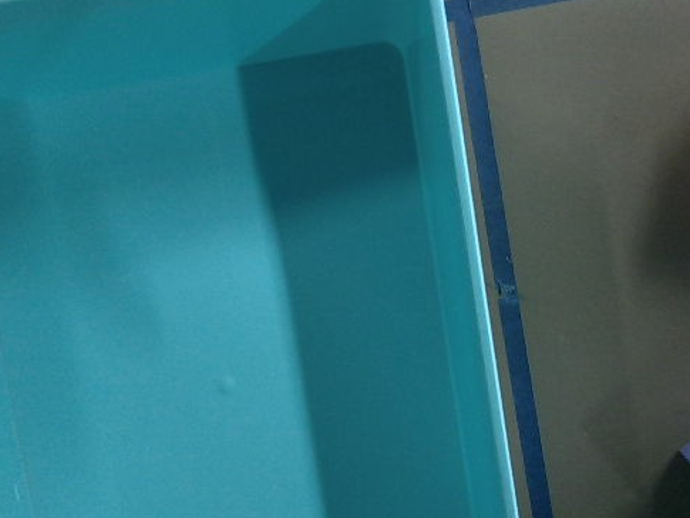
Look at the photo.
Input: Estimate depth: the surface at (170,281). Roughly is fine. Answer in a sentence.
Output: The distance from the camera to the surface at (170,281) is 33 cm.
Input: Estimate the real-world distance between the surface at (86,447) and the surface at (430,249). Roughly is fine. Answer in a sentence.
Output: The vector from the surface at (86,447) to the surface at (430,249) has a length of 20 cm.
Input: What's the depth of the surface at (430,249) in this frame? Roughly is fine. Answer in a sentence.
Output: The camera sees the surface at (430,249) at a depth of 31 cm.
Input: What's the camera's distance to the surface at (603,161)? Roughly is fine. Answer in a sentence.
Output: The camera sees the surface at (603,161) at a depth of 31 cm.
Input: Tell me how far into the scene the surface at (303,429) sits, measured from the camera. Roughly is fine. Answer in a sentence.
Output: Along the camera's viewing axis, the surface at (303,429) is 32 cm out.
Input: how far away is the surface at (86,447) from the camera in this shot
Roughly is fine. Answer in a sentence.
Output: The photo places the surface at (86,447) at a depth of 33 cm.
